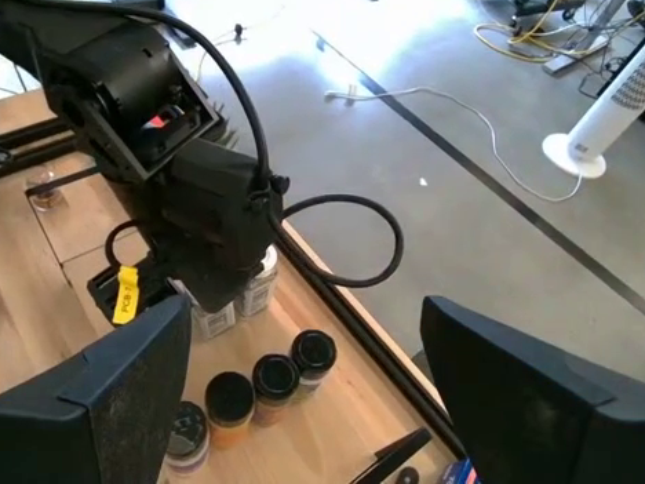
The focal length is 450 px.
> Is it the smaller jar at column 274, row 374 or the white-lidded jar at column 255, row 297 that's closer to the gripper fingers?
The smaller jar
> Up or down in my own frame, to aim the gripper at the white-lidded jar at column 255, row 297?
Down
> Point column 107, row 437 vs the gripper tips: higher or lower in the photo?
Lower
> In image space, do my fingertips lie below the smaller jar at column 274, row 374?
No
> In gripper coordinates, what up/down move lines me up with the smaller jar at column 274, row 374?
Down: 20.8 cm
